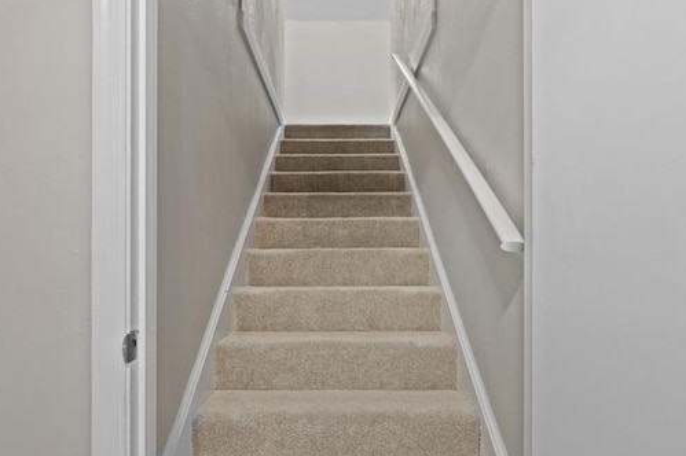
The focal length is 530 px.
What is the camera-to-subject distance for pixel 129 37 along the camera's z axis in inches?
34.0

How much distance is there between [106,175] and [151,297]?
22 centimetres

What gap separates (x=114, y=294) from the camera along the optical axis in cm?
84

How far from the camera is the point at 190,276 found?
1488 mm

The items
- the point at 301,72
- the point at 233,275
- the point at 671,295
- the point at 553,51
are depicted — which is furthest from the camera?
the point at 301,72

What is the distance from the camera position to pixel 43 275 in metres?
0.86

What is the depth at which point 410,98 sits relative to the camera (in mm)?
3092

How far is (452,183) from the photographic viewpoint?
1914 mm

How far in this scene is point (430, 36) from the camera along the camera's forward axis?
2.31 meters

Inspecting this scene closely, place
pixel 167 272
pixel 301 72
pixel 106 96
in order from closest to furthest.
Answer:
pixel 106 96, pixel 167 272, pixel 301 72

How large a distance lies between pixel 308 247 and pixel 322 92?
3087 mm

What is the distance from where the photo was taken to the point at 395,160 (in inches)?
134

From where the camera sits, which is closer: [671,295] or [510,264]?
[671,295]

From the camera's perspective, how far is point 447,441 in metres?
1.46

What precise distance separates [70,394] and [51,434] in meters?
0.07

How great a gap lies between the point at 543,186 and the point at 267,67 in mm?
2509

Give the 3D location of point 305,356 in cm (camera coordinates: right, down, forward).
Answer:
(-12, 42, 173)

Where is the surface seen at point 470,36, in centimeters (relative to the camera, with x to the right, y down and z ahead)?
(39, -59, 167)

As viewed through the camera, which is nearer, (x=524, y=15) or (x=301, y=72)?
(x=524, y=15)

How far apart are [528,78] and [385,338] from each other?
3.31 ft

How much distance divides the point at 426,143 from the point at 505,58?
1.14 m

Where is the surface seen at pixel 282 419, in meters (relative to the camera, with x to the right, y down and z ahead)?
(-0.17, 0.54, 1.47)

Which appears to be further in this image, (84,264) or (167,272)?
(167,272)
